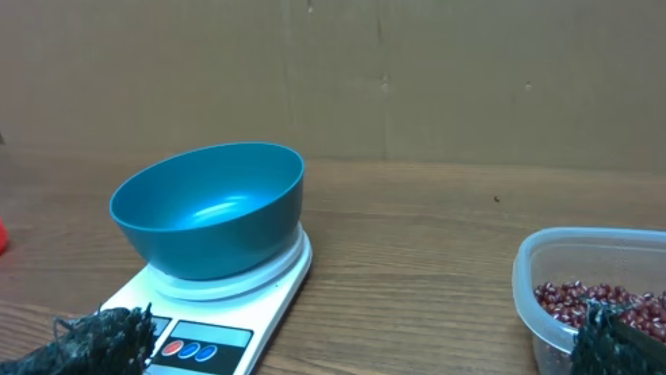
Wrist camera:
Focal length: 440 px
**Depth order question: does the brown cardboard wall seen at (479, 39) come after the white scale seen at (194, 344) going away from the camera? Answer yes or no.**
Yes

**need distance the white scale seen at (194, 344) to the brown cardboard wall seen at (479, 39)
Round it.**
About 46 cm

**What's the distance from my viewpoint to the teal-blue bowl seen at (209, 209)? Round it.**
About 47 cm

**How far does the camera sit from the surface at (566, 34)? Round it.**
About 50 cm

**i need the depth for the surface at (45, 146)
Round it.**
About 89 cm

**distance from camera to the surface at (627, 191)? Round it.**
About 49 cm

